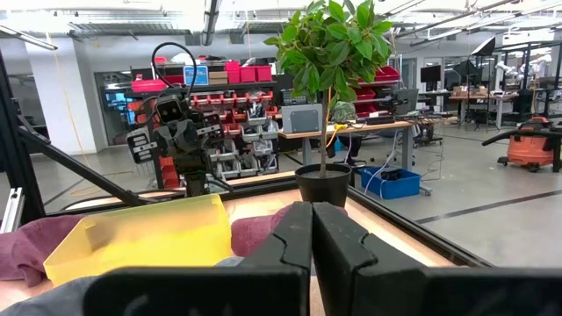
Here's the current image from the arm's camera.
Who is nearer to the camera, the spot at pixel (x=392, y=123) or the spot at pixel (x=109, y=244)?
The spot at pixel (x=109, y=244).

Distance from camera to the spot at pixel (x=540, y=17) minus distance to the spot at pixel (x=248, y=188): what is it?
~3.37 m.

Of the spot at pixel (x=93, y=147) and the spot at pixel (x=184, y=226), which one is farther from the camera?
The spot at pixel (x=93, y=147).

